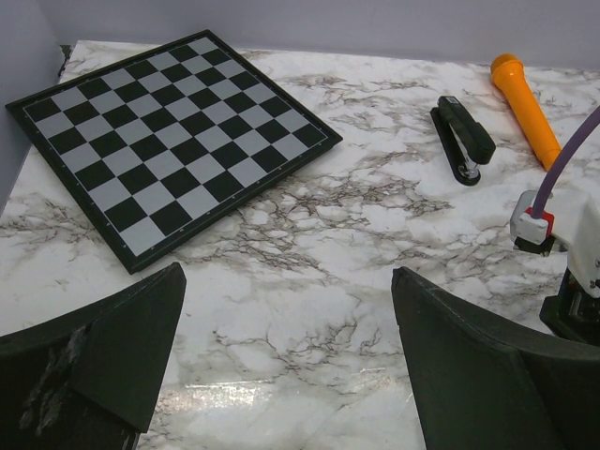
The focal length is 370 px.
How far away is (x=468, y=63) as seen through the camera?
2.210 feet

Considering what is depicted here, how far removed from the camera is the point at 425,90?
0.62 meters

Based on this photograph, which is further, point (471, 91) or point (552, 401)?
point (471, 91)

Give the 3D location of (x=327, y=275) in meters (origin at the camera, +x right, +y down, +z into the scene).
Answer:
(0.028, 0.052, 0.417)

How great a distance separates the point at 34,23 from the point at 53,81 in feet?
0.26

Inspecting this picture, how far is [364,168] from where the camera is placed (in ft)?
1.66

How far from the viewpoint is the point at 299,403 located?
1.127 feet

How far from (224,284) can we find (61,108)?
1.096 ft

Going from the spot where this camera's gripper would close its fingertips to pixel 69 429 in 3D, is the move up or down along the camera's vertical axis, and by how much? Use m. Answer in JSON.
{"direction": "down", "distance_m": 0.024}

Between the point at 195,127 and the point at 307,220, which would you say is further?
the point at 195,127

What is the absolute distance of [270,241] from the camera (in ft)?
1.42

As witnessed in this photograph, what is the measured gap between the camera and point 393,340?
38.4 centimetres

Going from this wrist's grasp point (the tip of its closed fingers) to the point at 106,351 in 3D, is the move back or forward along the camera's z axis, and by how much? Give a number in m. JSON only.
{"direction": "back", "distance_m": 0.059}

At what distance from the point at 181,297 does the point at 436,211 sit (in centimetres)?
40.5

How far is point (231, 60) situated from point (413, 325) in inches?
21.95

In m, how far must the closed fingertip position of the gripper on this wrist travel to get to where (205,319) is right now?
0.26

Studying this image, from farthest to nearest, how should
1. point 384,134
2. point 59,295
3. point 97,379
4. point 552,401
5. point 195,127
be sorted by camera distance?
point 384,134 > point 195,127 > point 59,295 > point 97,379 > point 552,401

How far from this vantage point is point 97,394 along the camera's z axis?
0.09 m

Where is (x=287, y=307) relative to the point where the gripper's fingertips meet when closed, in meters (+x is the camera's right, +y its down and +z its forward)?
(-0.010, 0.064, 0.243)

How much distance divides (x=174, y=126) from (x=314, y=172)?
0.640ft

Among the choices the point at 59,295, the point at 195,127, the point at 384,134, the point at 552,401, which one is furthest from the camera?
the point at 384,134

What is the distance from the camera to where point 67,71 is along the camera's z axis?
21.77 inches

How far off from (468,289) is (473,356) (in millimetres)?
381

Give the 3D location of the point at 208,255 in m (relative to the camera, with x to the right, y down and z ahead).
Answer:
(-0.106, 0.029, 0.414)

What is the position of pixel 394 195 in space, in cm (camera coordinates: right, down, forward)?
(12.2, -4.5, 48.8)

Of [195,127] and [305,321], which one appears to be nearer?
[305,321]

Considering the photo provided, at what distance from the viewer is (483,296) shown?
1.385 feet
